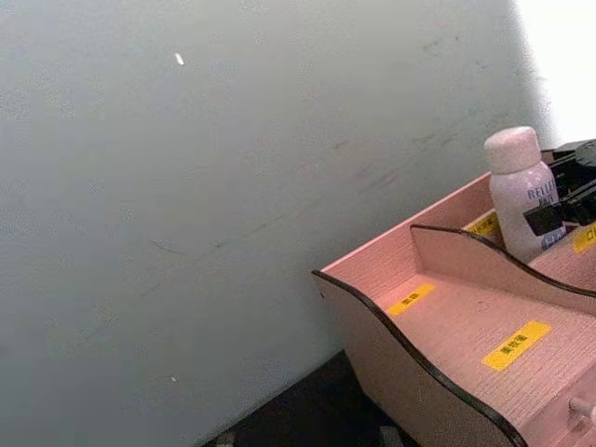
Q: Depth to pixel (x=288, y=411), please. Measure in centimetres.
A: Looks like 40.5 centimetres.
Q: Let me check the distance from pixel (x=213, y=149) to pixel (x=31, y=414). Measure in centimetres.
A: It comes to 31.0 centimetres.
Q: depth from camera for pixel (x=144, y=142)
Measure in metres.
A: 0.337 metres, roughly.
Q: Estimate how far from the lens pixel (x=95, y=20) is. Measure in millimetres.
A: Around 307 millimetres.
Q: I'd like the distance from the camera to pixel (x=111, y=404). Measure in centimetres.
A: I'd say 37.3 centimetres.
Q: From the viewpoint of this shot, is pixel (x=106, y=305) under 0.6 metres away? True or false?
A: True
